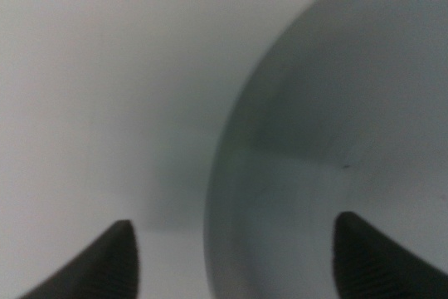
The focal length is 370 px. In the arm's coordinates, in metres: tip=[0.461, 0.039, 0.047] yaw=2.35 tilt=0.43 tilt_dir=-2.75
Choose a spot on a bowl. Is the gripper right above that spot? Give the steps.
Bowl: at (335, 124)
Going straight down, the gripper lands at: (230, 228)
Offset right in the picture ≈ 0.045 m
Offset up in the picture ≈ 0.037 m
Picture right, in the arm's axes = (cos(yaw), sin(yaw)) = (cos(2.35), sin(2.35)) = (-0.703, 0.711)
Picture up, in the arm's axes = (-sin(yaw), cos(yaw)) = (-0.711, -0.703)
Move = offset right · picture right + offset up · picture up = 0.045 · (-0.703, 0.711) + 0.037 · (-0.711, -0.703) = (-0.058, 0.006) m
Goal = tip + move = (0.461, 0.039) + (-0.058, 0.006) = (0.403, 0.045) m
Distance to move = √((-0.058)² + 0.006²) = 0.058 m
Lined up (within 0.02 m)? 0.058 ≥ 0.02, so no
